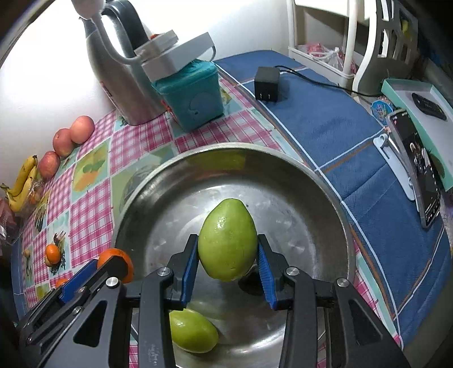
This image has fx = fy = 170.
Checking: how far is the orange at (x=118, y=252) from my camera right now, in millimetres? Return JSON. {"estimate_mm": 126}
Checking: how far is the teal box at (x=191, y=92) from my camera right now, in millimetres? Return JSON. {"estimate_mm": 186}
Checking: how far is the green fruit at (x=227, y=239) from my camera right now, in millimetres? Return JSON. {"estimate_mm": 98}
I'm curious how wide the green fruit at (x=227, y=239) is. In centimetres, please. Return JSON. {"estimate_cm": 3.7}
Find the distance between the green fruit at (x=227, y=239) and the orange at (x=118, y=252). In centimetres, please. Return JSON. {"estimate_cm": 10.2}
